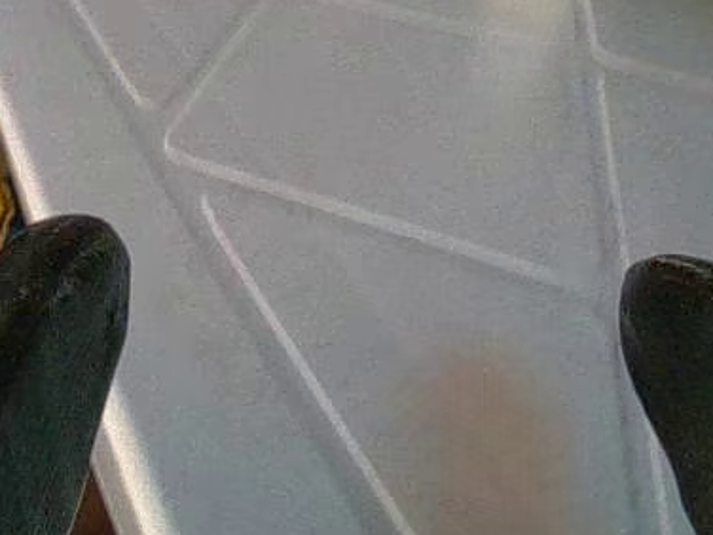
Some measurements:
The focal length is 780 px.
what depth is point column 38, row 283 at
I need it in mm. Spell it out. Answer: seventy-seven millimetres
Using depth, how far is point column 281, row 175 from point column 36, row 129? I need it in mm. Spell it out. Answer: sixty-three millimetres
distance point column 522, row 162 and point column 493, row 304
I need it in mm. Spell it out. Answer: fifty-one millimetres
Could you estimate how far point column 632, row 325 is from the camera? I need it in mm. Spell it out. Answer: one hundred three millimetres
